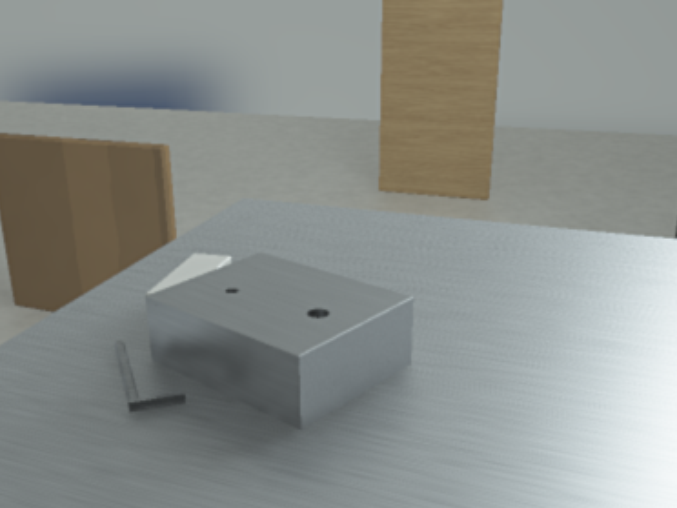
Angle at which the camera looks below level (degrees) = 20
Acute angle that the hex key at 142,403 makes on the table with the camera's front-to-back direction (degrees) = 20
